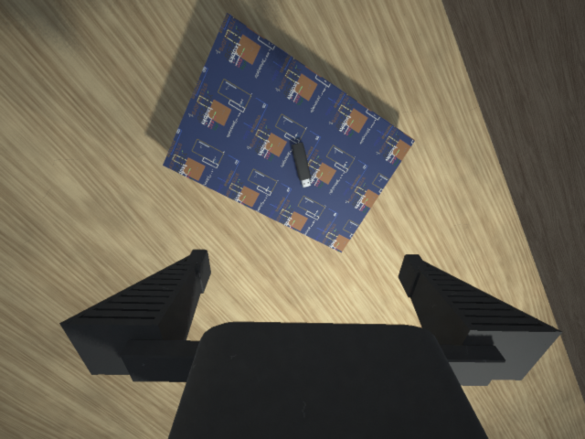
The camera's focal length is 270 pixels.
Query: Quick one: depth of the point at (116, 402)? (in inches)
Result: Approximately 13.8 in
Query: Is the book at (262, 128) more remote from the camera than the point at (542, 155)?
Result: No
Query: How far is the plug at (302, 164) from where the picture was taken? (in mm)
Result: Approximately 232 mm
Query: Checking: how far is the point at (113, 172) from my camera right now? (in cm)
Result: Approximately 25.7 cm
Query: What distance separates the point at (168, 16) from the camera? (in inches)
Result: Approximately 8.7 in
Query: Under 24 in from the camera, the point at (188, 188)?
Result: Yes
